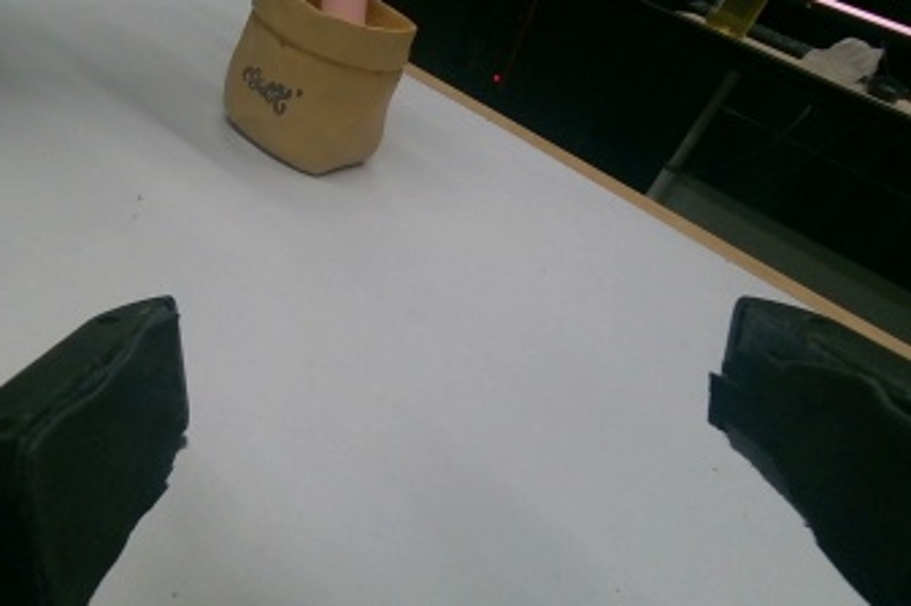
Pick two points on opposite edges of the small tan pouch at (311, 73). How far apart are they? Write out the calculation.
True size ≈ 7.9 cm
Endpoints: (235, 47), (388, 100)
Apparent size = √((388 - 235)² + (100 - 47)²) = 162 px
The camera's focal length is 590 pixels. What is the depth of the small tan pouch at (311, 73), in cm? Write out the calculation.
Depth = focal length × true size / apparent size = 590 × 7.9 / 162 = 28.8 cm
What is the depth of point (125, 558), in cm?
12.8
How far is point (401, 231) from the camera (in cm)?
28.1
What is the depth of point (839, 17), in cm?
127.8
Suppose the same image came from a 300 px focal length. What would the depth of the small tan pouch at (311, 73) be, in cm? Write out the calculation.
Depth = focal length × true size / apparent size = 300 × 7.9 / 162 = 14.6 cm
